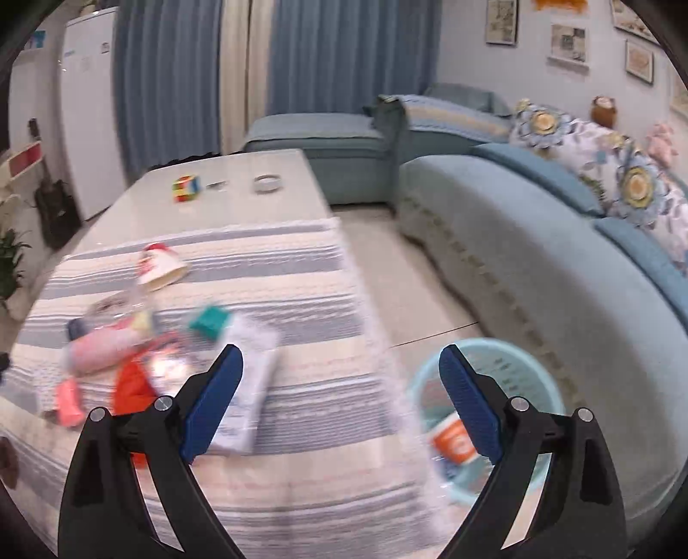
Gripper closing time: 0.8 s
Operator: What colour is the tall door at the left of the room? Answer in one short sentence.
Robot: The tall door is white.
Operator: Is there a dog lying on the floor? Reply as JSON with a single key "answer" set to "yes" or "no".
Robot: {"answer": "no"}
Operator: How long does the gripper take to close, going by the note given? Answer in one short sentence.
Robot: The gripper takes 0.8 s to close.
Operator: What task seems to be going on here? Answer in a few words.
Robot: Clearing items into a basket
Operator: Compute the depth of the blue sofa located at 537,257 in camera coordinates.
Robot: around 53.6 cm
Operator: Are the camera and the light blue bin located at 520,379 less than 10 cm apart? True or false?
Robot: false
Operator: Find the depth of the spot located at 267,184.
Robot: around 62.0 cm
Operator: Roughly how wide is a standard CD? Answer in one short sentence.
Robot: A standard CD is about 12 centimetres across.
